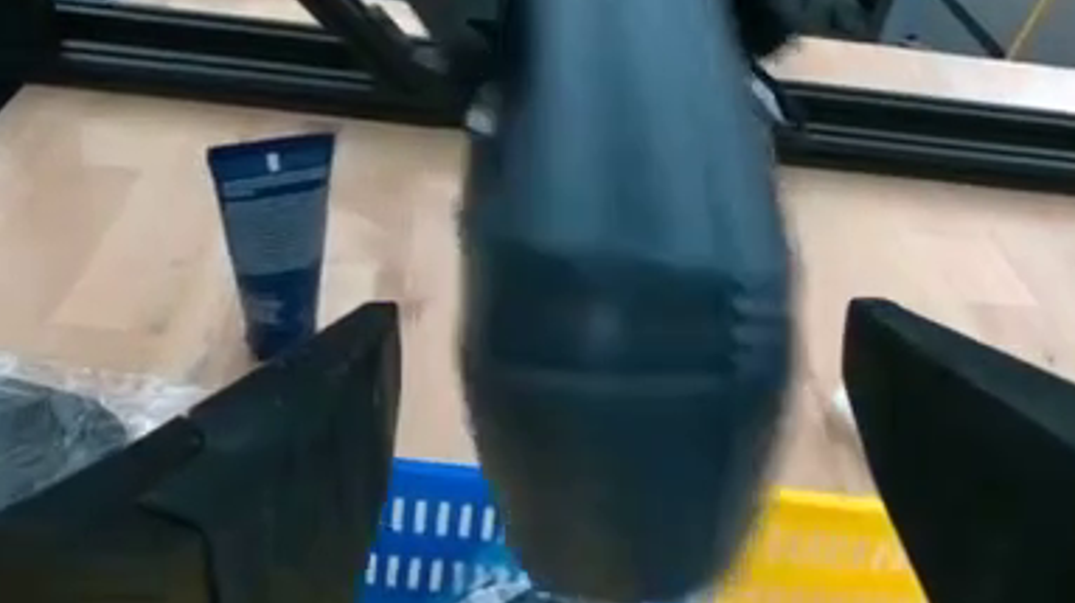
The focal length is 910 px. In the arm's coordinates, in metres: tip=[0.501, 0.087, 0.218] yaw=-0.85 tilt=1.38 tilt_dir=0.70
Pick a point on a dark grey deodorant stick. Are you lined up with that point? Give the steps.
Dark grey deodorant stick: at (610, 234)
Going straight down, the gripper lands at: (619, 332)
Offset right in the image ≈ -0.003 m
Offset up in the image ≈ -0.004 m
Image right, in the arm's axes = (cos(yaw), sin(yaw)) = (cos(-0.85), sin(-0.85)) = (0.660, -0.751)
Image up, in the arm's axes = (-sin(yaw), cos(yaw)) = (0.751, 0.660)
Move = offset right * image right + offset up * image up = -0.003 * (0.660, -0.751) + (-0.004) * (0.751, 0.660) = (-0.005, 0.000) m
New position = tip + move = (0.501, 0.087) + (-0.005, 0.000) = (0.496, 0.087) m
Distance to move = sqrt((-0.005)^2 + 0.000^2) = 0.005 m
Lined up (within 0.02 m)? 0.005 < 0.02, so yes
